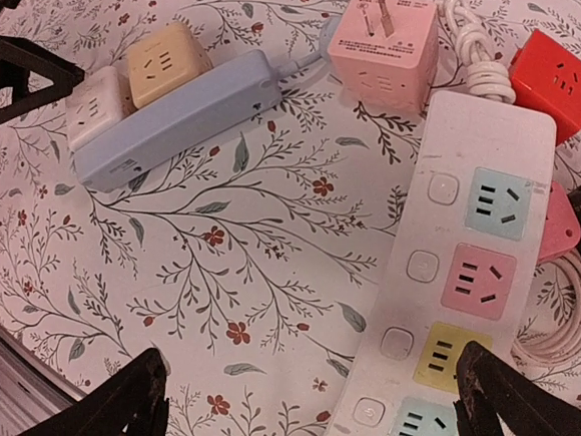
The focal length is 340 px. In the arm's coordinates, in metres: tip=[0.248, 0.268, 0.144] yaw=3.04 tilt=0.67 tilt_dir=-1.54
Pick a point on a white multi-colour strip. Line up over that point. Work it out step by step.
White multi-colour strip: pixel (466, 256)
Where the gripper would land: (332, 315)
Error right in the image ≈ 0.073 m
Error up in the image ≈ 0.034 m
Image right, in the arm's axes = (cos(yaw), sin(yaw)) = (cos(3.04), sin(3.04)) = (-0.995, 0.101)
Image up, in the arm's axes = (-sin(yaw), cos(yaw)) = (-0.101, -0.995)
Move = error right * image right + error up * image up = 0.073 * (-0.995, 0.101) + 0.034 * (-0.101, -0.995) = (-0.076, -0.026) m
Target = tip + move = (0.248, 0.268) + (-0.076, -0.026) = (0.172, 0.242) m
Length of the move = sqrt((-0.076)^2 + (-0.026)^2) = 0.080 m
Lined up before moving (within 0.02 m)? 0.080 >= 0.02, so no
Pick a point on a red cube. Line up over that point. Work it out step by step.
Red cube: pixel (551, 75)
Where the gripper would land: (332, 315)
Error right in the image ≈ 0.156 m
Error up in the image ≈ 0.142 m
Image right, in the arm's axes = (cos(yaw), sin(yaw)) = (cos(3.04), sin(3.04)) = (-0.995, 0.101)
Image up, in the arm's axes = (-sin(yaw), cos(yaw)) = (-0.101, -0.995)
Move = error right * image right + error up * image up = 0.156 * (-0.995, 0.101) + 0.142 * (-0.101, -0.995) = (-0.170, -0.126) m
Target = tip + move = (0.248, 0.268) + (-0.170, -0.126) = (0.078, 0.142) m
Length of the move = sqrt((-0.170)^2 + (-0.126)^2) = 0.212 m
Lined up before moving (within 0.02 m)? 0.212 >= 0.02, so no
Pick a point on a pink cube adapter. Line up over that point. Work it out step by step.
Pink cube adapter: pixel (380, 39)
Where the gripper would land: (332, 315)
Error right in the image ≈ 0.039 m
Error up in the image ≈ 0.165 m
Image right, in the arm's axes = (cos(yaw), sin(yaw)) = (cos(3.04), sin(3.04)) = (-0.995, 0.101)
Image up, in the arm's axes = (-sin(yaw), cos(yaw)) = (-0.101, -0.995)
Move = error right * image right + error up * image up = 0.039 * (-0.995, 0.101) + 0.165 * (-0.101, -0.995) = (-0.055, -0.160) m
Target = tip + move = (0.248, 0.268) + (-0.055, -0.160) = (0.193, 0.108) m
Length of the move = sqrt((-0.055)^2 + (-0.160)^2) = 0.169 m
Lined up before moving (within 0.02 m)? 0.169 >= 0.02, so no
